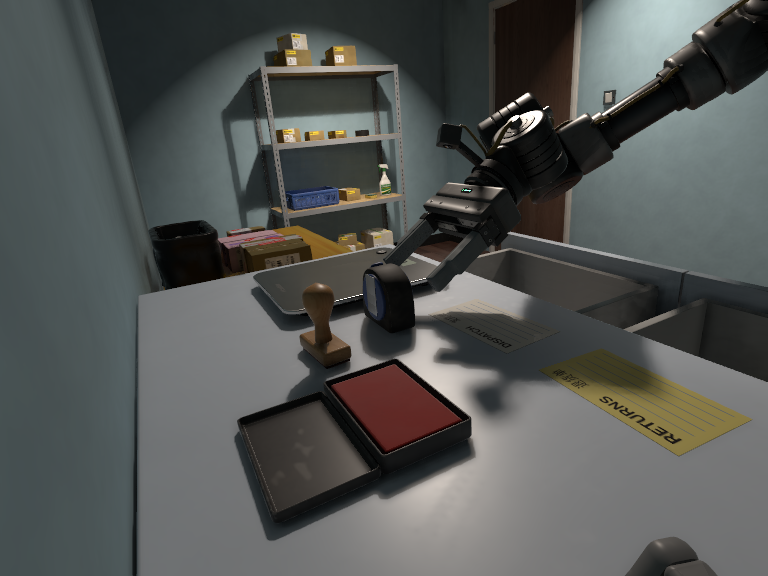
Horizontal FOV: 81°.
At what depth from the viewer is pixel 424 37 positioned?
4.07 meters

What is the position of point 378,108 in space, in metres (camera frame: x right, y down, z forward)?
(-0.049, -1.605, 3.999)

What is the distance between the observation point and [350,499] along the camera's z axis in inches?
10.76

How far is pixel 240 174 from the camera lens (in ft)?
11.93

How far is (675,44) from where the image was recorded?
2.46 m

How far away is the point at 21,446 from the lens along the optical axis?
0.14 metres

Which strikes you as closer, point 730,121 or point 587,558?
point 587,558

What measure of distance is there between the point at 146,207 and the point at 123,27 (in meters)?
1.21

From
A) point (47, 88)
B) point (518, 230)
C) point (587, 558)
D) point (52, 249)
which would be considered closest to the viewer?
point (587, 558)

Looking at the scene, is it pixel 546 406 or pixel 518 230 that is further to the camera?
pixel 518 230

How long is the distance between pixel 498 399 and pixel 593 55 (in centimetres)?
324.6

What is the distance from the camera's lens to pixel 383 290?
47.9 centimetres

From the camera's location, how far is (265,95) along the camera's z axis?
3178mm

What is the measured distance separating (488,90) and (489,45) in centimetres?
33.7

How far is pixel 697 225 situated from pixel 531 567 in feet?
9.67

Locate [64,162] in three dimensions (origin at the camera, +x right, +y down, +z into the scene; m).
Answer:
(-0.255, -0.100, 0.357)

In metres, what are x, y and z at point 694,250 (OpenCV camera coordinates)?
(1.810, -0.219, 2.606)

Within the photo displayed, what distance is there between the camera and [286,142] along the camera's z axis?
3426 millimetres

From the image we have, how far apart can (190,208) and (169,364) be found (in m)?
3.40

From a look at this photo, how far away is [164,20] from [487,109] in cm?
255.7

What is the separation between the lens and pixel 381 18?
3.84 meters

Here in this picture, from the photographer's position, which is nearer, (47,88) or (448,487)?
(448,487)

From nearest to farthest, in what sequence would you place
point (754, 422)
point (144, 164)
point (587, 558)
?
point (587, 558) → point (754, 422) → point (144, 164)
